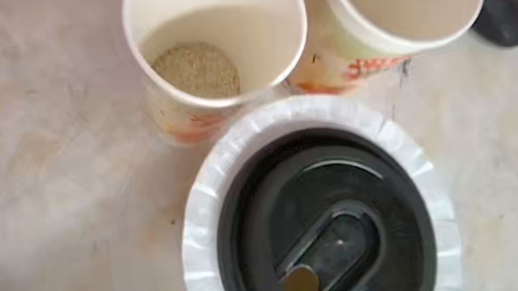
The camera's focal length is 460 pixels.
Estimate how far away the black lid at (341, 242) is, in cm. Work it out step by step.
Physical span ≈ 8.7 cm
Opposite edges: (224, 284), (427, 213)
Apparent span = √((427 - 224)² + (284 - 213)²) = 215 px
Depth = focal length × physical span / apparent span = 460 × 8.7 / 215 = 18.6 cm
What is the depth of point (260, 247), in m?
0.176
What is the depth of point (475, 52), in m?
0.435
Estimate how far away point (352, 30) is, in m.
0.240
